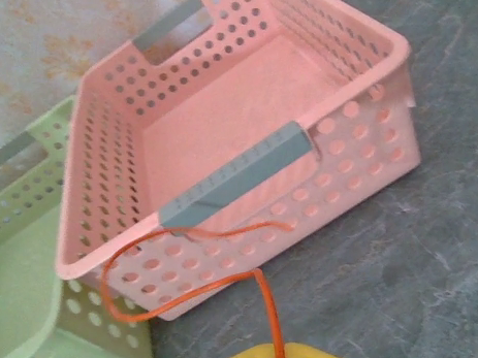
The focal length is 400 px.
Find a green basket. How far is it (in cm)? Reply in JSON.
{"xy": [38, 356], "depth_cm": 19.2}
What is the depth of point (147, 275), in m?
0.221
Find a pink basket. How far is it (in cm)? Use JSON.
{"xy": [275, 119], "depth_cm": 34.4}
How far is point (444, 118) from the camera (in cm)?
26.2
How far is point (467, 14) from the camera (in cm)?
31.3
